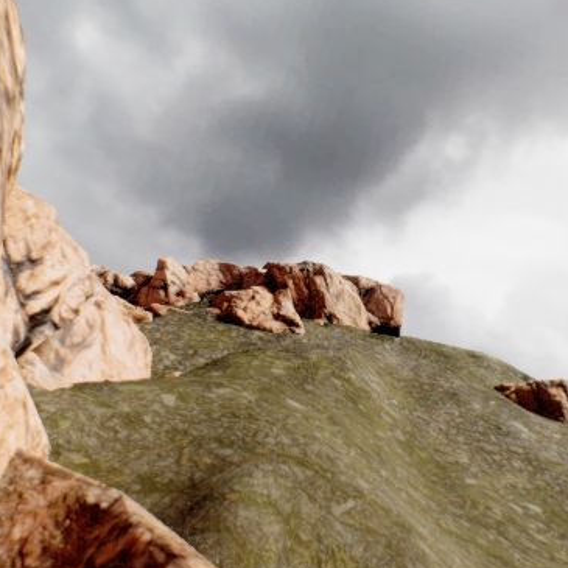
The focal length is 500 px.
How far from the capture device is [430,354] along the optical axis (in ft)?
243

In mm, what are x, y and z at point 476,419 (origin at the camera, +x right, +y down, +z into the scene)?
(17387, 12008, 43710)

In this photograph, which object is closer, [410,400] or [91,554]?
[91,554]

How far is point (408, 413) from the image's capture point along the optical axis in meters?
39.3

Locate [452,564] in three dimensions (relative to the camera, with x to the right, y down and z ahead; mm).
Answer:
(5157, 8450, 15071)

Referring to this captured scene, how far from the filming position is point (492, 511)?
2491 centimetres

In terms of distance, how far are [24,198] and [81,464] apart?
10.4m

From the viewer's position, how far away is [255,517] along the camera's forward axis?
13.4 metres

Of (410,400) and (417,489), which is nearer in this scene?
(417,489)

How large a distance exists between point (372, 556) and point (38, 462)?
9.07m

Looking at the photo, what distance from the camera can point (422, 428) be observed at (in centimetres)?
3670

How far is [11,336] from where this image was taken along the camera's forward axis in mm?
18185

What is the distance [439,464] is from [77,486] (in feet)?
77.0

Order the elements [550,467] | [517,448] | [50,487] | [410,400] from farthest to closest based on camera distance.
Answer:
[410,400]
[517,448]
[550,467]
[50,487]

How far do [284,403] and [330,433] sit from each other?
128 inches

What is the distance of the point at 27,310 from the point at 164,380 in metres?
8.96

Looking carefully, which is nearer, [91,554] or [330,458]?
[91,554]

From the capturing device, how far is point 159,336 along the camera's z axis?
58939mm

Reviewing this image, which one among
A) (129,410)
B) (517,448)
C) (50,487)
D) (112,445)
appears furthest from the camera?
(517,448)

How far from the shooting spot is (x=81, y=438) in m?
17.7

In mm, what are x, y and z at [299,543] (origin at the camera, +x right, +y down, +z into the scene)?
(467, 6593, 12970)

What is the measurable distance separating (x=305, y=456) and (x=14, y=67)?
14.9 m

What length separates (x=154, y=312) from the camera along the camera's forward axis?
69829mm
